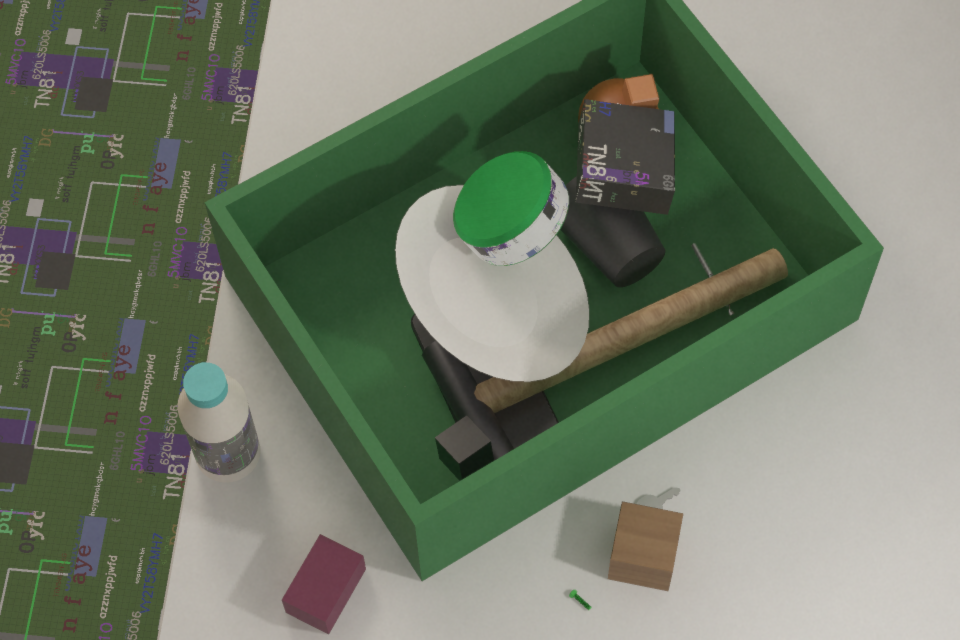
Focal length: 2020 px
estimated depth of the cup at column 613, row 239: 5 feet
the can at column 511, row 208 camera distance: 5 feet
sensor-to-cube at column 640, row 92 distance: 5 feet
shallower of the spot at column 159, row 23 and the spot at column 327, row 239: the spot at column 327, row 239
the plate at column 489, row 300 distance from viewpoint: 5 feet
